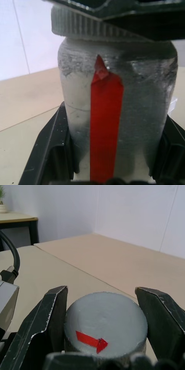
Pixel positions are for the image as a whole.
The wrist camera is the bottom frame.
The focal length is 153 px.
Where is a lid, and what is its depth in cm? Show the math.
Pixel: (106, 322)
Endpoints: (65, 316), (147, 334)
Span in pixels = √((147 − 65)² + (334 − 316)²) = 84 px
Physical span ≈ 4.3 cm
Distance = focal length × physical span / span in pixels = 153 × 4.3 / 84 = 7.8 cm
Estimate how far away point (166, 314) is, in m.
0.065
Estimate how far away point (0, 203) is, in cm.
129.3
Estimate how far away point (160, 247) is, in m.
0.644
